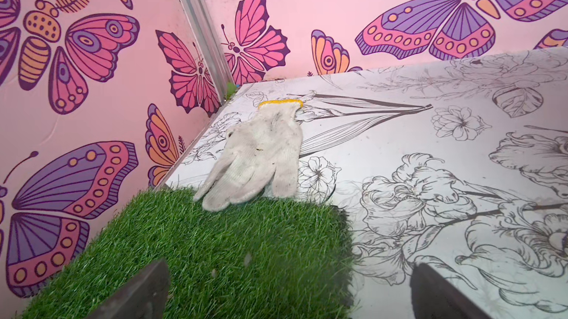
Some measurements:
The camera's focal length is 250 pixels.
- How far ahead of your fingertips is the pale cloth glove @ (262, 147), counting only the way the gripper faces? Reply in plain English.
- Along the gripper's pointing direction, the pale cloth glove @ (262, 147) lies ahead of the fingertips by 0.231 metres.
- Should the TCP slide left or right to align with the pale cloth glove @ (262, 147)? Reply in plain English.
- Measured against the claw, the pale cloth glove @ (262, 147) lies left.
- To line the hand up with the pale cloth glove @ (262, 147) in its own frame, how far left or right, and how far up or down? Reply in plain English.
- To center the pale cloth glove @ (262, 147) on the tool axis, the gripper moves 0.036 metres to the left and 0.077 metres down.
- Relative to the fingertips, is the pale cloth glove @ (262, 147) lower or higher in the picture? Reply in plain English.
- The pale cloth glove @ (262, 147) is higher in the picture.
